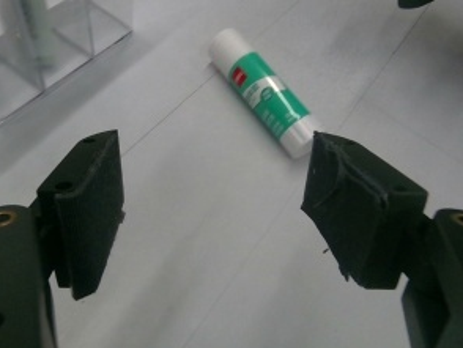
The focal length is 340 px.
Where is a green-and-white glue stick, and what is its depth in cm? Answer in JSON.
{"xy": [276, 106], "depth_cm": 20.7}
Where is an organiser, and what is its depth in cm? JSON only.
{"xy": [5, 41], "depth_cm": 17.1}
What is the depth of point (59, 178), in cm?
8.4
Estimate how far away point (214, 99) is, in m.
0.23
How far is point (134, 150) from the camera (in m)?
0.20
